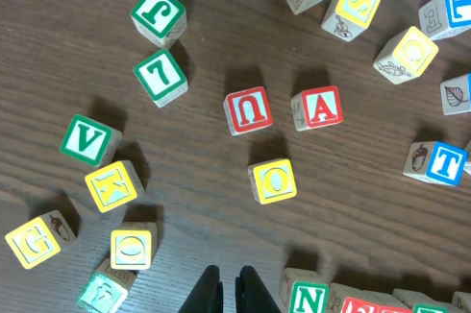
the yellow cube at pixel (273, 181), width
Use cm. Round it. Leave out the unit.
3
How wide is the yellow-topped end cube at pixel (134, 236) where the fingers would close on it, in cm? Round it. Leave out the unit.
3
